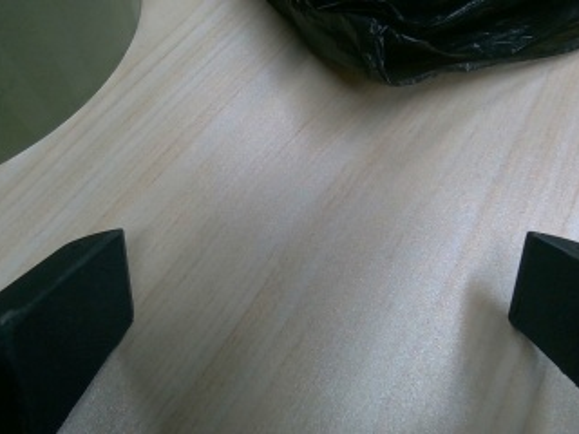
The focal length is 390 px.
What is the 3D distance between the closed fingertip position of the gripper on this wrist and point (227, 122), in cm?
4.8

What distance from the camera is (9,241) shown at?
0.343ft

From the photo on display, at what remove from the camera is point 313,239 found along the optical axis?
10.6cm

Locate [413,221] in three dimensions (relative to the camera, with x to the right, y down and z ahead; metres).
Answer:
(0.034, 0.001, 0.109)

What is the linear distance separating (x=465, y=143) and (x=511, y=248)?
35mm

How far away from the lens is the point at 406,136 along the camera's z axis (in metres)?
0.123

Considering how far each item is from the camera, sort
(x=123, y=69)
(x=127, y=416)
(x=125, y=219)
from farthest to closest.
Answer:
1. (x=123, y=69)
2. (x=125, y=219)
3. (x=127, y=416)

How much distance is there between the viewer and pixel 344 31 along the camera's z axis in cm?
11.4

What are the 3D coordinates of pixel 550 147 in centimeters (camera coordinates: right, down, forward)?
(8.1, -2.2, 12.2)

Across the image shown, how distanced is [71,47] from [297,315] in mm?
99

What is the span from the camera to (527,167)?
118mm

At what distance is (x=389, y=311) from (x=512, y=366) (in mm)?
31

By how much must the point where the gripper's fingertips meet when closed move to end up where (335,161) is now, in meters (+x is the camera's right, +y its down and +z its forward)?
(0.005, -0.024, 0.004)

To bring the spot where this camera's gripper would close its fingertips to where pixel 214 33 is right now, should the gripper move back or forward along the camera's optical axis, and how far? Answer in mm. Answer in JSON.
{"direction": "forward", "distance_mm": 29}

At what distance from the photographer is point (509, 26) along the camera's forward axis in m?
0.136

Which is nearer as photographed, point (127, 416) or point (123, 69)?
point (127, 416)

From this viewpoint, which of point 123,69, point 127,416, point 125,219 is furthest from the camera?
point 123,69

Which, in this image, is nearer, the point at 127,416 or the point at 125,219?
the point at 127,416

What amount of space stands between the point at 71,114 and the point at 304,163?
0.251 feet

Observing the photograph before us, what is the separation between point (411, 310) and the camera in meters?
0.098

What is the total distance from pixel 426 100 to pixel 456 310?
0.069m

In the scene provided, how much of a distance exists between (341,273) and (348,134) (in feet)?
0.149

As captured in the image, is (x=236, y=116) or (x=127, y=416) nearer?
(x=127, y=416)

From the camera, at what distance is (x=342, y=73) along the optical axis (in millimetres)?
134

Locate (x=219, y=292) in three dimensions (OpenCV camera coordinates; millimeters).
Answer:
(-18, 19, 99)

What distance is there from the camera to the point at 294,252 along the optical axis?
0.343ft

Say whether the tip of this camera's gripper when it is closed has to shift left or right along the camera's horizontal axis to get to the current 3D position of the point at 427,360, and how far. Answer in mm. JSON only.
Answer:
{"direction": "right", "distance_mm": 24}
